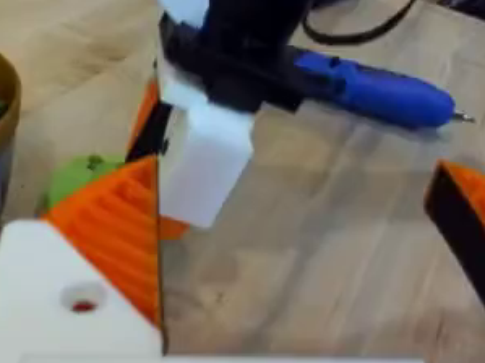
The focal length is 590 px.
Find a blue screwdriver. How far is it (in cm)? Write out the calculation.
Location: (381, 94)
Edges: (376, 119), (391, 71)
Size in pixels = √((391 − 376)² + (119 − 71)²) = 50 px
True size ≈ 4.7 cm
Distance = focal length × true size / size in pixels = 590 × 4.7 / 50 = 55.5 cm
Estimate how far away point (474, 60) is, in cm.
74.8
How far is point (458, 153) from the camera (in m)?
0.555
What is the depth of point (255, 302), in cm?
36.7
